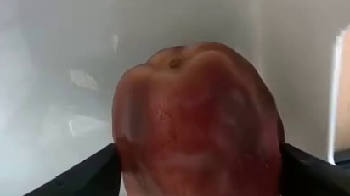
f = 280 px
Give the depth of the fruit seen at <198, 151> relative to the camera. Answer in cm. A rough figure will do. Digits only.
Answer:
8
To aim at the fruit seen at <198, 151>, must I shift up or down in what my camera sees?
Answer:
up
